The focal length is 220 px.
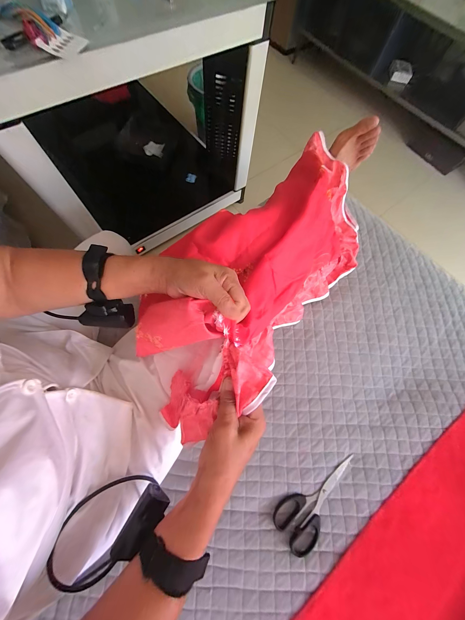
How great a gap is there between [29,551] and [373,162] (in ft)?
6.752

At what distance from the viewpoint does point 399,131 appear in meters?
1.369

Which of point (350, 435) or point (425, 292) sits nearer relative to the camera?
point (350, 435)

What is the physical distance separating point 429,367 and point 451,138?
1.538 meters

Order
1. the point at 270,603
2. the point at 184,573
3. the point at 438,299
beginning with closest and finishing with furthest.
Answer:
the point at 184,573 < the point at 270,603 < the point at 438,299

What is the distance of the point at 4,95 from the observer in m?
0.384

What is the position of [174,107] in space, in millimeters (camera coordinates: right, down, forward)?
(-289, -1018, 1099)

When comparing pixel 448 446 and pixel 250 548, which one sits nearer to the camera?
pixel 250 548

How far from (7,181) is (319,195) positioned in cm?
135.8

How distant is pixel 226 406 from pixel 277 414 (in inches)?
7.27

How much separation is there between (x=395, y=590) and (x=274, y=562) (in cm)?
17.5

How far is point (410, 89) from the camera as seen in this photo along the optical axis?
1.383 meters

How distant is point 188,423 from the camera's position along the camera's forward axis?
28.3cm

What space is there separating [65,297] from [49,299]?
0.79 inches

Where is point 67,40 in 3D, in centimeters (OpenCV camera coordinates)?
(-29.8, -48.4, 39.4)

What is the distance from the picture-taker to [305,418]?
40.2cm

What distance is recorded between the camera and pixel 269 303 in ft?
1.058

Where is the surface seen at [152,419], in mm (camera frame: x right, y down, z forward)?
(-117, 160, 320)

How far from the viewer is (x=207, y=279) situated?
25.7cm

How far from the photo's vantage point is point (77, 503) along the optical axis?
26.3 centimetres

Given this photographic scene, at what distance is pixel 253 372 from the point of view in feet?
0.895

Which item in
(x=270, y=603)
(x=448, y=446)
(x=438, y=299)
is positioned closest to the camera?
(x=270, y=603)

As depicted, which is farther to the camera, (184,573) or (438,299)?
(438,299)
